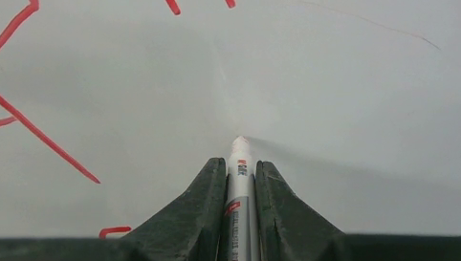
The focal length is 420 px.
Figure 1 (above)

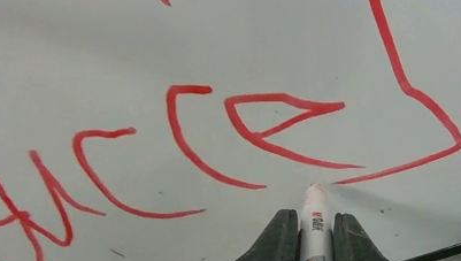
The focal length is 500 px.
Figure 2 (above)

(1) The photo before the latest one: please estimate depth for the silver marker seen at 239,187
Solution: about 12.5 centimetres
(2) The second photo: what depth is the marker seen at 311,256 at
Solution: about 11.3 centimetres
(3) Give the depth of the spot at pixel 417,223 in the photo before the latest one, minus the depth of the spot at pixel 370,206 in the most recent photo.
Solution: 3.5 centimetres
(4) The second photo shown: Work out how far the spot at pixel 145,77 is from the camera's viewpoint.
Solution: about 18.2 centimetres
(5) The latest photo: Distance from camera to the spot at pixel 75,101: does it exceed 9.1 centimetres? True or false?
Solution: true
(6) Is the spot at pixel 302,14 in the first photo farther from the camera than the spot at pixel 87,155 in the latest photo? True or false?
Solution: false
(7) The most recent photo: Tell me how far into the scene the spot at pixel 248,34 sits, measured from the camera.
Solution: about 16.7 centimetres
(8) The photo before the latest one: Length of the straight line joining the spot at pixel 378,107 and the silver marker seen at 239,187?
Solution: about 9.9 centimetres
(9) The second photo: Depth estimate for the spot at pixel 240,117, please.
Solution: about 18.4 centimetres
